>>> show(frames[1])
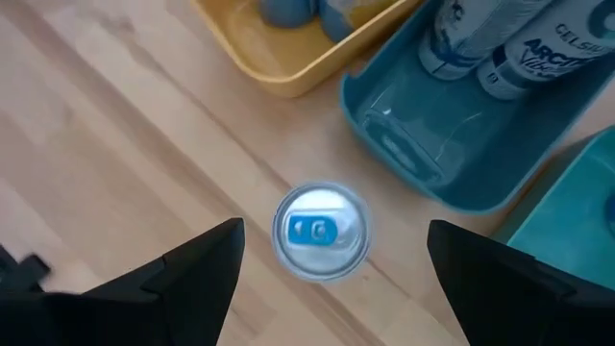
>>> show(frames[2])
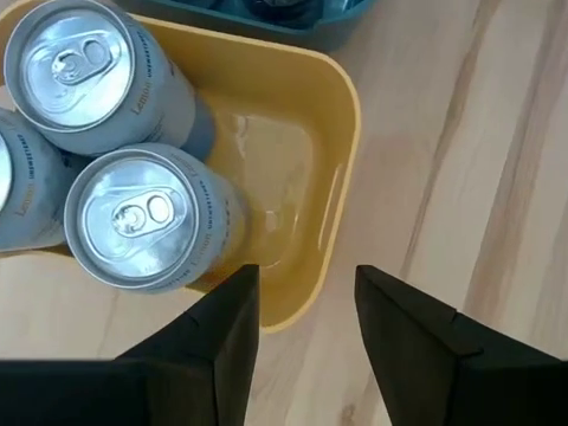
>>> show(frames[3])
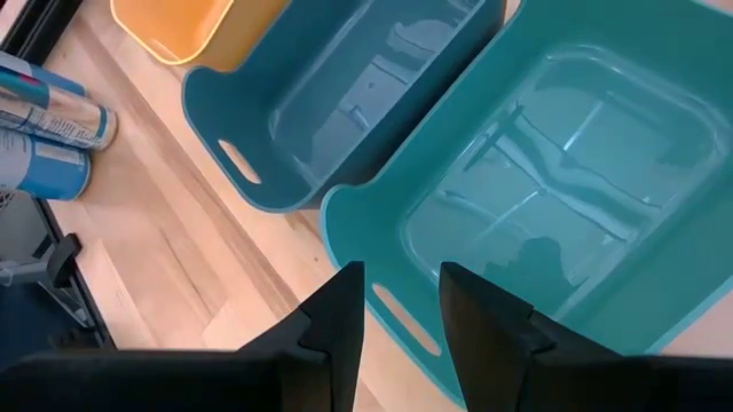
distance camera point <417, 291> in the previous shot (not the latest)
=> ~86 mm
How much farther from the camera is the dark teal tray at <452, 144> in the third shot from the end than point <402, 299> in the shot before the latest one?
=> 209 mm
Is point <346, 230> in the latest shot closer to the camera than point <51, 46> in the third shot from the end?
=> yes
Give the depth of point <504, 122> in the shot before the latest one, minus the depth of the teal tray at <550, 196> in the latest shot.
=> 42 mm
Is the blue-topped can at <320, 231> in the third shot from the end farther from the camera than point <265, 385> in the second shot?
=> no
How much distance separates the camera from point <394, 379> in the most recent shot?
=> ~245 mm
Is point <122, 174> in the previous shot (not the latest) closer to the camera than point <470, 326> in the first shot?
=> no
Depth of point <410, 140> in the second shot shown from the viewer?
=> ~266 mm
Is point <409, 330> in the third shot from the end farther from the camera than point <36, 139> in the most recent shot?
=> no
